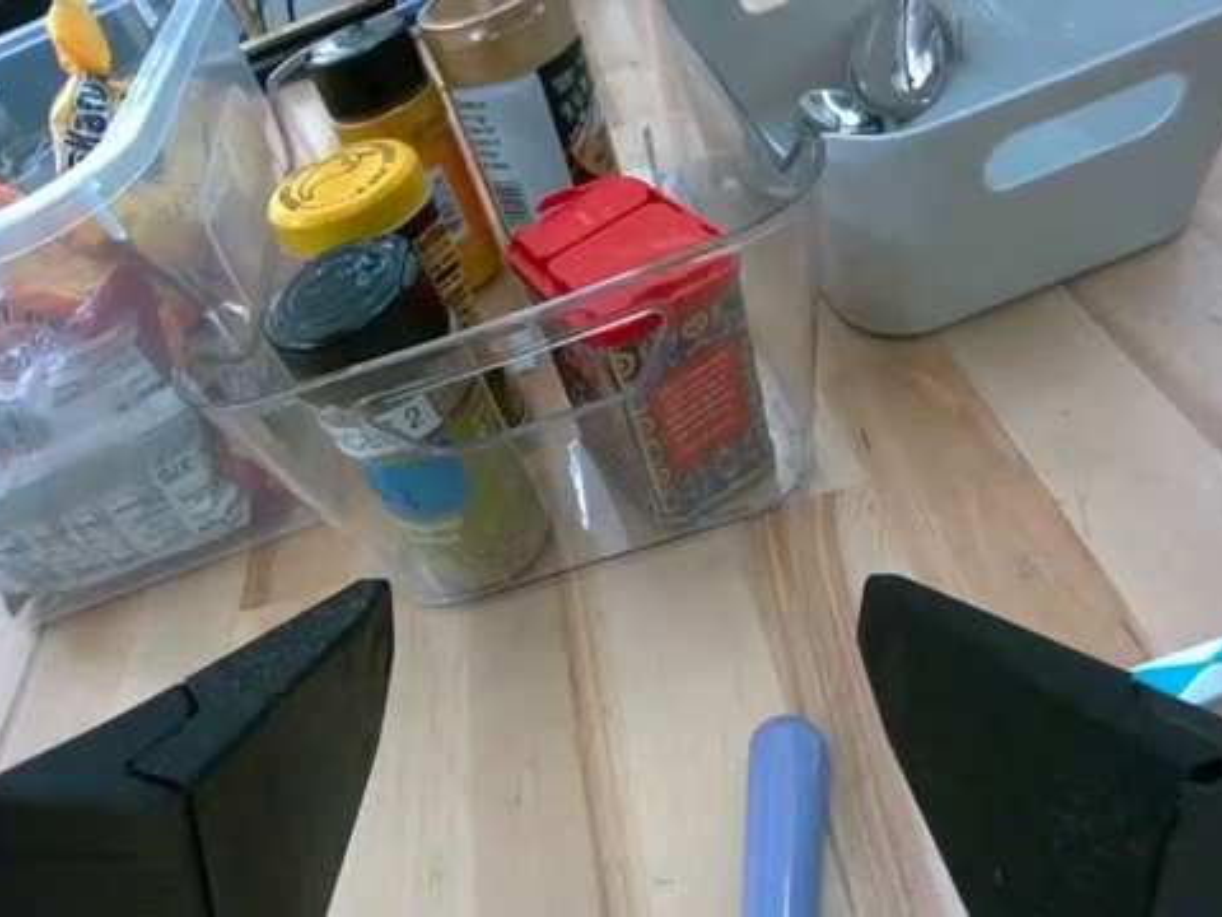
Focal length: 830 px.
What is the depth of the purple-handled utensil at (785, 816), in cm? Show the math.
Real size ≈ 1.8 cm
Edges: (744, 814), (825, 819)
Apparent size = √((825 − 744)² + (819 − 814)²) = 81 px
Depth = focal length × real size / apparent size = 830 × 1.8 / 81 = 18.4 cm
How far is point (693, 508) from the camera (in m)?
0.25
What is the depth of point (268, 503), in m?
0.30
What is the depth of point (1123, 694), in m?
0.07
